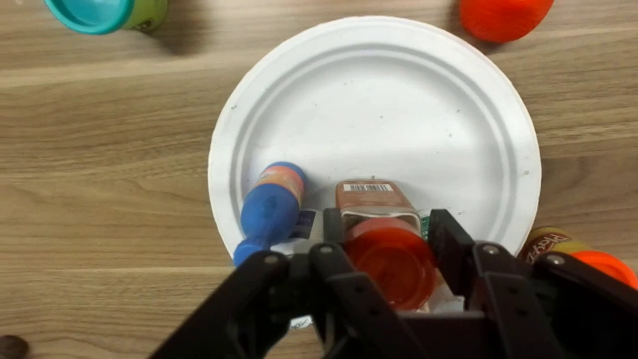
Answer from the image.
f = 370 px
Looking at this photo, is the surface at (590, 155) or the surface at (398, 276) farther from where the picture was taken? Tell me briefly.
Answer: the surface at (590, 155)
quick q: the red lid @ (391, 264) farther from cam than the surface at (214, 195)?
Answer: No
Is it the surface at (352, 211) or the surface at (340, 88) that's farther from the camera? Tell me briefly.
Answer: I'd go with the surface at (340, 88).
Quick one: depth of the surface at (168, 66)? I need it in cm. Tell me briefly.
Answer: It's 25.4 centimetres away.
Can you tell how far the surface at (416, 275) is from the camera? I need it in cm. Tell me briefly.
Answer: Looks like 15.4 centimetres.
